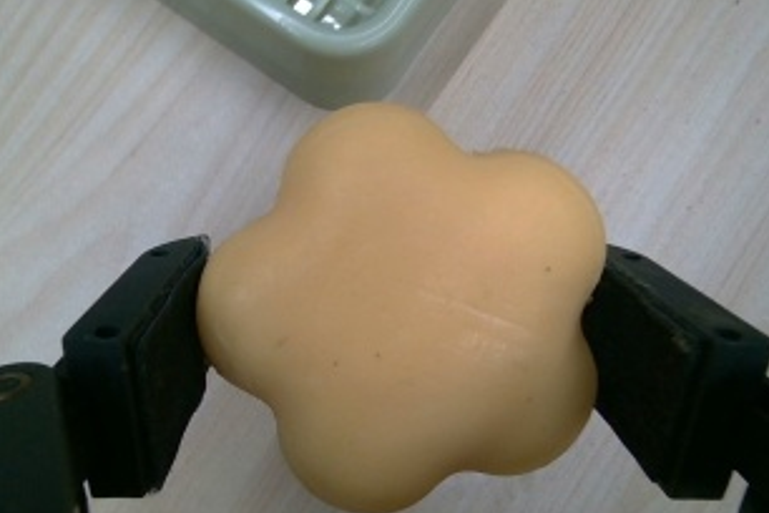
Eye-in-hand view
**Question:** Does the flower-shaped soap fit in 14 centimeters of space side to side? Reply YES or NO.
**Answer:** YES.

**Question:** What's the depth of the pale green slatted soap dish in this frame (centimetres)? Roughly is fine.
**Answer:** 14 centimeters.

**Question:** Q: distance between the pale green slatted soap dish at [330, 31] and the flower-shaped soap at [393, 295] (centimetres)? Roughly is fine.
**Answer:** 9 centimeters.

